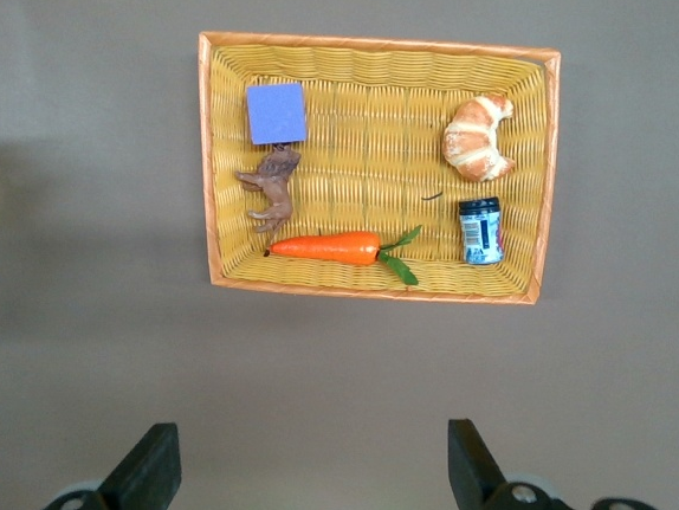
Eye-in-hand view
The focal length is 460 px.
The spot at pixel x=496, y=166 or the spot at pixel x=490, y=494: which one is nearer the camera?
a: the spot at pixel x=490, y=494
b: the spot at pixel x=496, y=166
a
How far from the camera would you say the spot at pixel x=422, y=150 is?
a: 108.9 centimeters
b: 56.6 centimeters
b
Please tell me the depth of the spot at pixel x=531, y=378 as seen from the camera.
a: 61.3 centimeters
b: 139.6 centimeters
c: 92.5 centimeters
d: 40.7 centimeters
a
Is the spot at pixel x=64, y=298 less than 28 centimeters out from the lens?
a: Yes
b: No
b
Give me the depth of the spot at pixel x=491, y=374.
a: 61.4 centimeters
b: 31.4 centimeters
a
